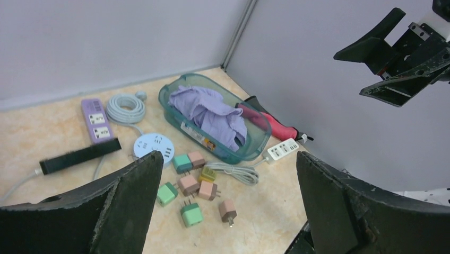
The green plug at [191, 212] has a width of 0.045 meters.
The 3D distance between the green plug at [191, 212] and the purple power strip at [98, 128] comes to 0.325 meters.
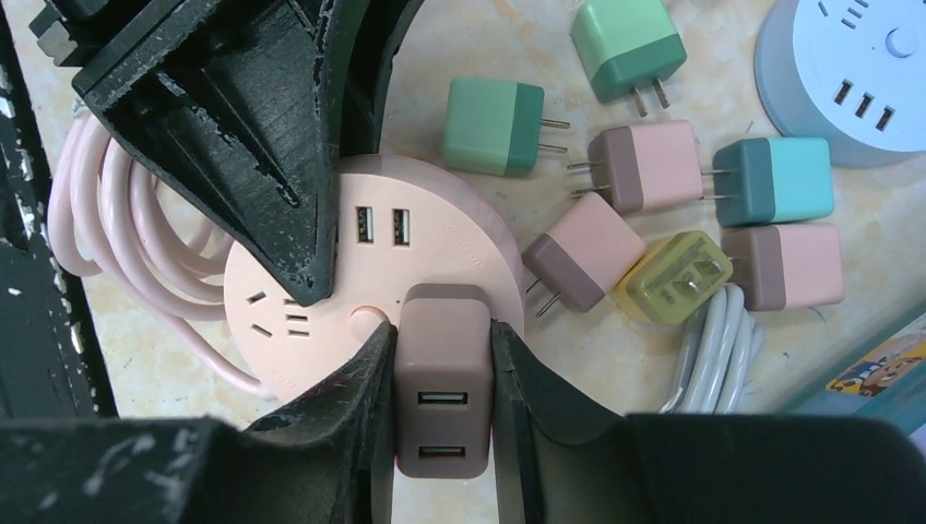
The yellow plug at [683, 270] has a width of 0.033 meters.
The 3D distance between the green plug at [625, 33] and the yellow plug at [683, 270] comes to 0.117 meters.
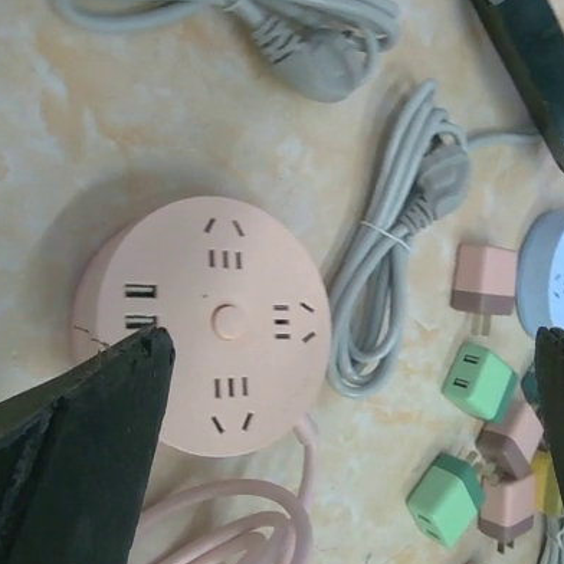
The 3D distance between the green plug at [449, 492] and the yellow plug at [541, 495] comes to 0.115 meters.
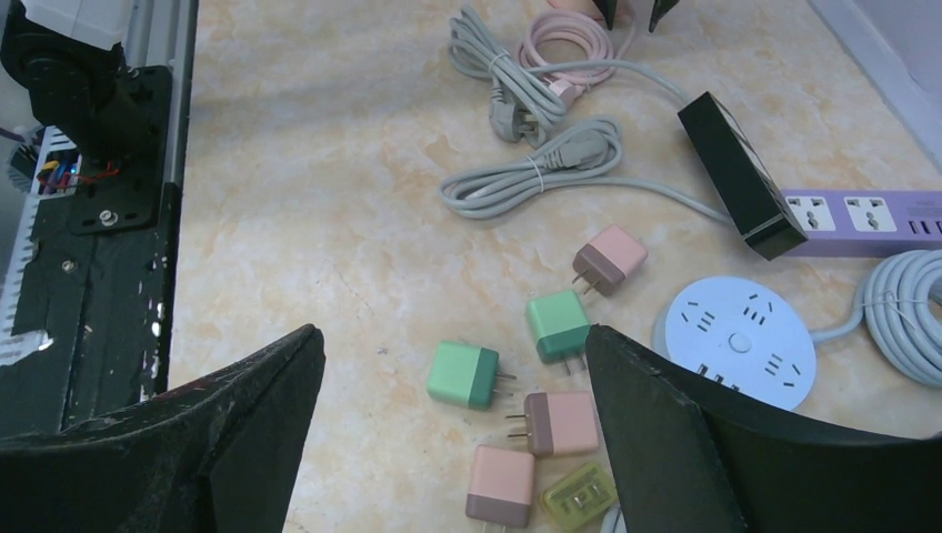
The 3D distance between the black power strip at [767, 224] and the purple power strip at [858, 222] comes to 0.104 meters.
